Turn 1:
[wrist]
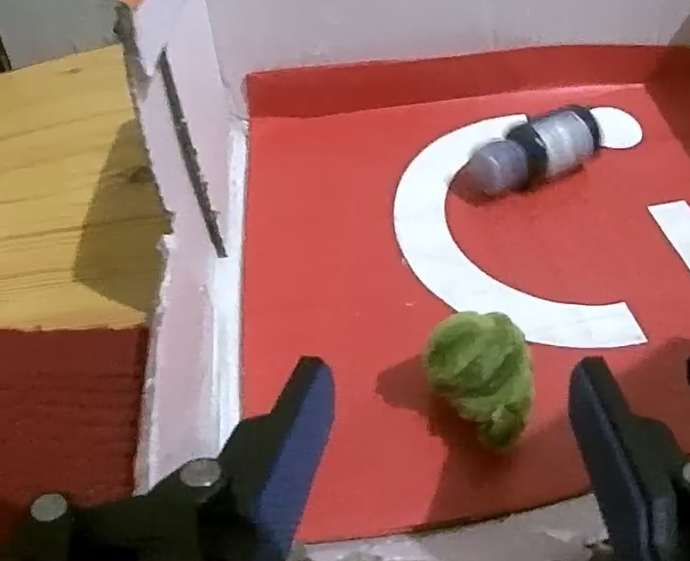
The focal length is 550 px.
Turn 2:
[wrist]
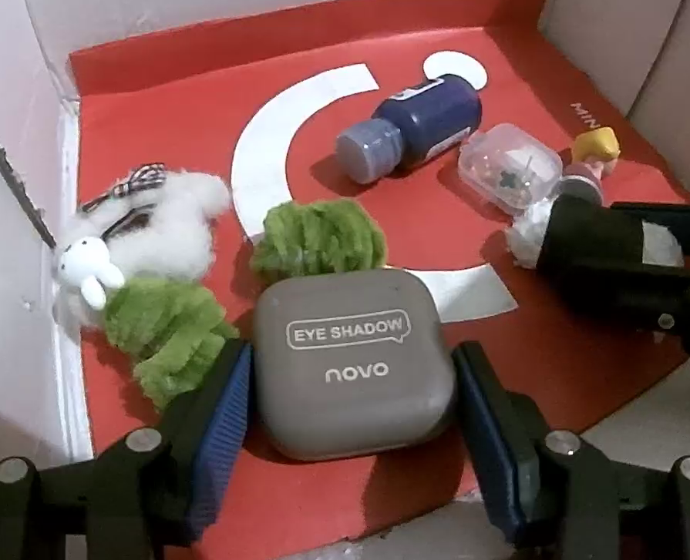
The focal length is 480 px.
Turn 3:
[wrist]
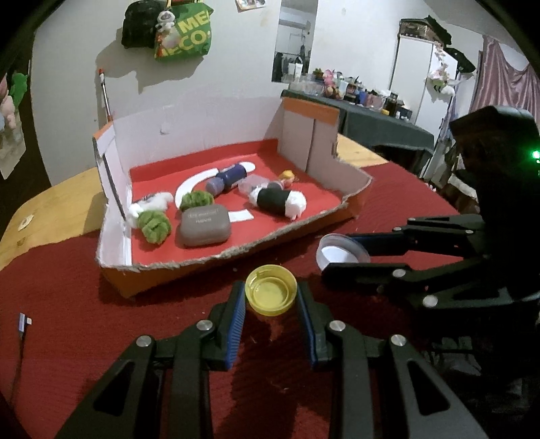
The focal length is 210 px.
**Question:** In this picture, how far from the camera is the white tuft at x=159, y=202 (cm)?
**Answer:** 19.1

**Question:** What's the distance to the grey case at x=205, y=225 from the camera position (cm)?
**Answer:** 17.9

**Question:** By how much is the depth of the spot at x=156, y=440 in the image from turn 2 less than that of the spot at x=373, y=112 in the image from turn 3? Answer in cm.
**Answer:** 91.6

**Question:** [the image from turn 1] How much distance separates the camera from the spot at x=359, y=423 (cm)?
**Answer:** 15.0

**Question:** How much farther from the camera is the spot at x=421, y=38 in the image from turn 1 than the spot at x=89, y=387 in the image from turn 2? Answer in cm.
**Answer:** 11.0

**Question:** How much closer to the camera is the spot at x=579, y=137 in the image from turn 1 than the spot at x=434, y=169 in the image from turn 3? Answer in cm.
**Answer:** 166.4

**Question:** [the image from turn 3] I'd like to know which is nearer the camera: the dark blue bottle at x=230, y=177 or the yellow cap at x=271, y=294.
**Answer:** yellow cap

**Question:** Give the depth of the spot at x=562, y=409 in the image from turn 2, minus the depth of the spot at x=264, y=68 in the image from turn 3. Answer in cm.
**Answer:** -88.7

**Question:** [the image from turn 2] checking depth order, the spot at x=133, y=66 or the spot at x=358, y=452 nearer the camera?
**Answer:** spot at x=358, y=452

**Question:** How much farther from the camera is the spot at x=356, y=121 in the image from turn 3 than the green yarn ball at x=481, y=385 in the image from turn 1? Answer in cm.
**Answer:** 67.1

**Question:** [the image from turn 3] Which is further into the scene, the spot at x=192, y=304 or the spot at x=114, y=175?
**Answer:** spot at x=114, y=175

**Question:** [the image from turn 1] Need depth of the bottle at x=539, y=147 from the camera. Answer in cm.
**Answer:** 19.3

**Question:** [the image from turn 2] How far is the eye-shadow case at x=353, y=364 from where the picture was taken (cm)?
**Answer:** 10.1

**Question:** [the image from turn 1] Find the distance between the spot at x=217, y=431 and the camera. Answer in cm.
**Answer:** 15.0

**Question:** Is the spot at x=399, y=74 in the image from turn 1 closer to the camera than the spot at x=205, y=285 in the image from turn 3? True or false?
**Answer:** false

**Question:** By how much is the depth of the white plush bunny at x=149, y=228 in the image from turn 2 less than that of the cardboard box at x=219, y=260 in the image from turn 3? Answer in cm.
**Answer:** 2.9

